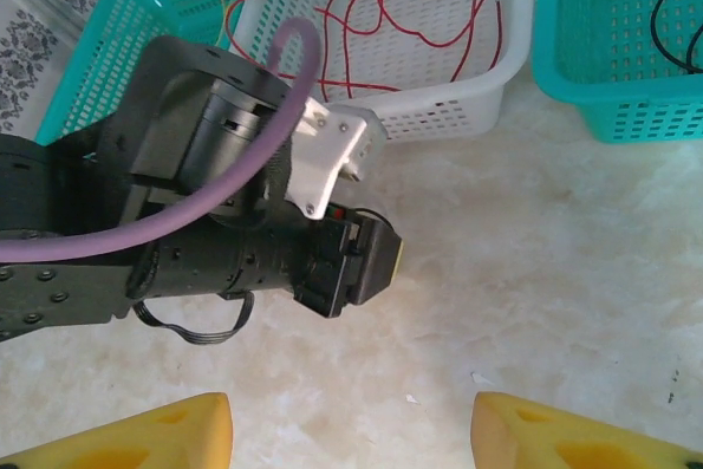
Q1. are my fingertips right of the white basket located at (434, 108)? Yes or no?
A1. No

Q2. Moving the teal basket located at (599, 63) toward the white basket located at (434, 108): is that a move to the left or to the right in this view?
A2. left

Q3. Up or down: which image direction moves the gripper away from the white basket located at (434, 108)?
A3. down

